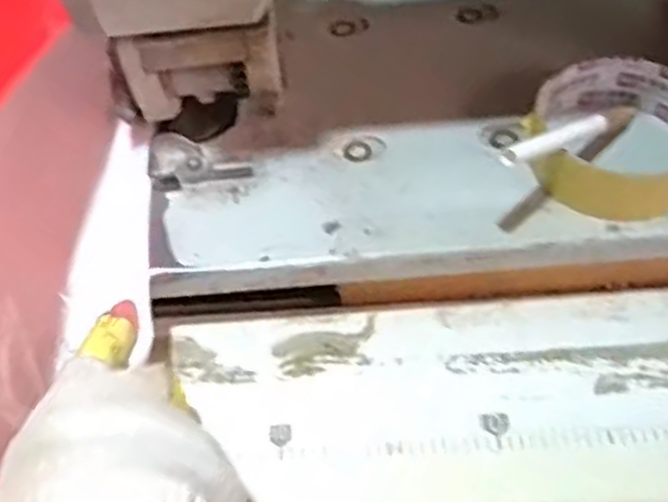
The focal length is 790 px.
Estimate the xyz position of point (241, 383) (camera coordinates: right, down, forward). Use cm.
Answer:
(-4.6, 6.6, 39.4)

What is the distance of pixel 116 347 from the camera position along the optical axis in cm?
33.9

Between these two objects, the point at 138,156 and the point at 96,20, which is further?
the point at 138,156

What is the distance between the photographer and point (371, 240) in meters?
0.375

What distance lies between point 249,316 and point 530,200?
0.499ft

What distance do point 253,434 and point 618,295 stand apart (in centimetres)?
19.8

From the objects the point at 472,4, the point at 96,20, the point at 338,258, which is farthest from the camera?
the point at 472,4

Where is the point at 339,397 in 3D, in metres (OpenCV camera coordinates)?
(0.003, 0.071, 0.385)

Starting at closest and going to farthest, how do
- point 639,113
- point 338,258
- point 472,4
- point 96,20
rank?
1. point 96,20
2. point 338,258
3. point 639,113
4. point 472,4

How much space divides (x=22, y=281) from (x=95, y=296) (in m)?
0.034

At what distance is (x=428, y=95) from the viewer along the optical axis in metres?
0.446

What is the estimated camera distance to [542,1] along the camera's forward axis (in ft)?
1.535

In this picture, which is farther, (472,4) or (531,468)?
(472,4)

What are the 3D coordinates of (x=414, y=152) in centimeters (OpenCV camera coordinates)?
(4.1, -5.0, 40.6)

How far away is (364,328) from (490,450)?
0.283 ft

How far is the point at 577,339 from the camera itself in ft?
1.314

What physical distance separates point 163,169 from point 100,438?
0.531ft

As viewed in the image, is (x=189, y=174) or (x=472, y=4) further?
(x=472, y=4)

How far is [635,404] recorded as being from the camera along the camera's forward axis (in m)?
0.379

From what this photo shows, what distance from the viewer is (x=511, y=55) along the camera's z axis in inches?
17.90

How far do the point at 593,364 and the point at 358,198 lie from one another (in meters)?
0.139

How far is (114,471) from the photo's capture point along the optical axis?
0.263 meters

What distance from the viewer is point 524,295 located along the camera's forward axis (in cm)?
41.6
